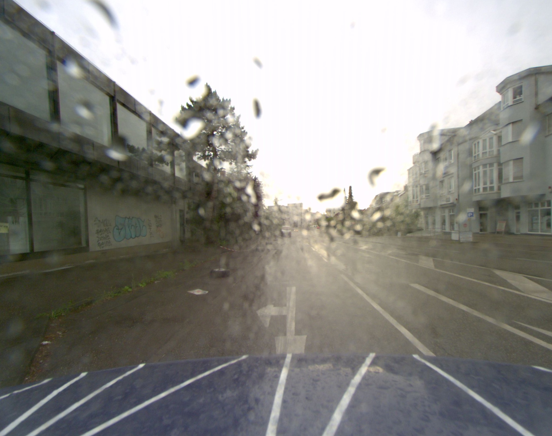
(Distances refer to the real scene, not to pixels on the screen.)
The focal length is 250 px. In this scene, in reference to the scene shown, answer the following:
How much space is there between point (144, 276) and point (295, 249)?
12237 mm

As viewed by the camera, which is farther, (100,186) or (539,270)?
(100,186)

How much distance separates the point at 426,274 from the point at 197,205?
60.6 feet

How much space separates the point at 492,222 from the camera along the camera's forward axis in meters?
21.7

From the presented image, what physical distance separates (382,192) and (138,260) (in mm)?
73450

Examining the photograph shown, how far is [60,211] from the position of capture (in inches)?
443

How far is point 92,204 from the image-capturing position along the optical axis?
10.9 meters

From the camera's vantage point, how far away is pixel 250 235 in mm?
36047

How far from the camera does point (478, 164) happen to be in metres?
20.9

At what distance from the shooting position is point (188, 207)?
1992 cm

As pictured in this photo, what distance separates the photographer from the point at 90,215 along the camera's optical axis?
10705 mm

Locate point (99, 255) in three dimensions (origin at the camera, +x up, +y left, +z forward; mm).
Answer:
(-1648, 7541, 11036)

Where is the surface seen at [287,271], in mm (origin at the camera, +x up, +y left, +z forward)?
(-2116, -491, 9541)

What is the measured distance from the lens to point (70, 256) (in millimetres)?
9583

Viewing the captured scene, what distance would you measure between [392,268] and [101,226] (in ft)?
40.5

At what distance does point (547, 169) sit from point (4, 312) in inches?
1086

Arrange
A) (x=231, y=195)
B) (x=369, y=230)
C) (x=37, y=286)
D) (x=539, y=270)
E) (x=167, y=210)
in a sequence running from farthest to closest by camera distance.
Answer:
1. (x=369, y=230)
2. (x=231, y=195)
3. (x=167, y=210)
4. (x=539, y=270)
5. (x=37, y=286)

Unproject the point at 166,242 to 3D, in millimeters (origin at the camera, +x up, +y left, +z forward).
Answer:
(-1668, 7161, 16746)

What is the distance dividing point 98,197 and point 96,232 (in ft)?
5.03

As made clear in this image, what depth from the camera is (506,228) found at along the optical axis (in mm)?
20282

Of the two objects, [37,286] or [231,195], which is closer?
[37,286]

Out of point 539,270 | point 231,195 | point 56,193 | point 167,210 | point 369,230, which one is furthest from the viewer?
point 369,230

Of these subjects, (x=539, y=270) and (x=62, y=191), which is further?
(x=62, y=191)
